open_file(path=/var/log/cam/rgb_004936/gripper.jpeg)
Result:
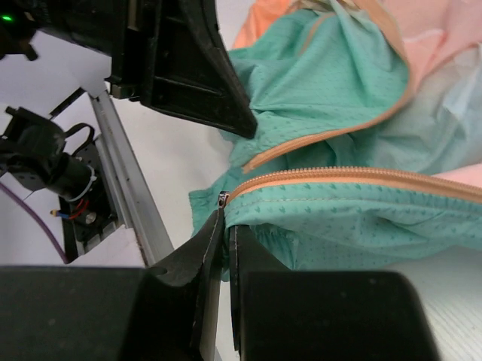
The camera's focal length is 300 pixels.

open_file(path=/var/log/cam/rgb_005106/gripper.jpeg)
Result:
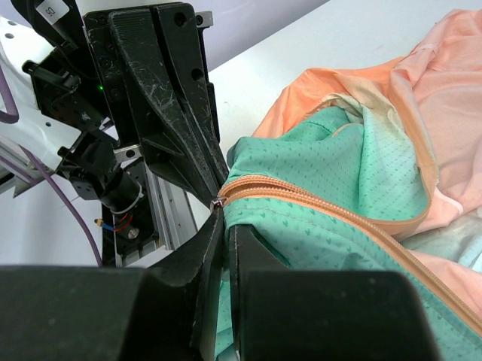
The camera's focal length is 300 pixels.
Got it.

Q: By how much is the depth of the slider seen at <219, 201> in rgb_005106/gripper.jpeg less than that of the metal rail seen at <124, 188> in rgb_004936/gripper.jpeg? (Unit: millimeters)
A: 318
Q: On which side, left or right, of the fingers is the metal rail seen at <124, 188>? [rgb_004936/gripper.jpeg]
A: left
